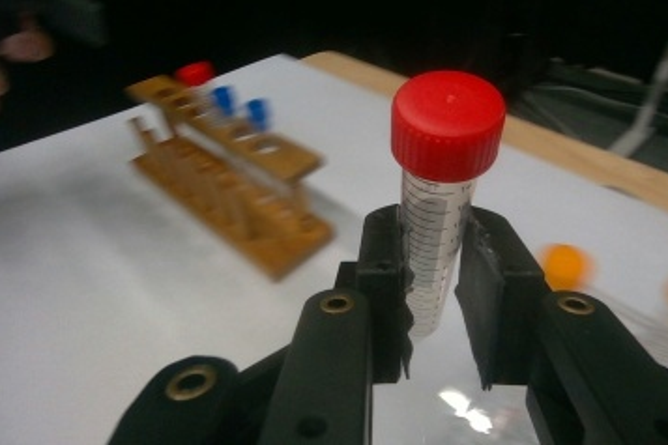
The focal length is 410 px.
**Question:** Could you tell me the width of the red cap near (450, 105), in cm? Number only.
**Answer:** 1.7

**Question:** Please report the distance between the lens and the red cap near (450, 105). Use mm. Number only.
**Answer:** 64

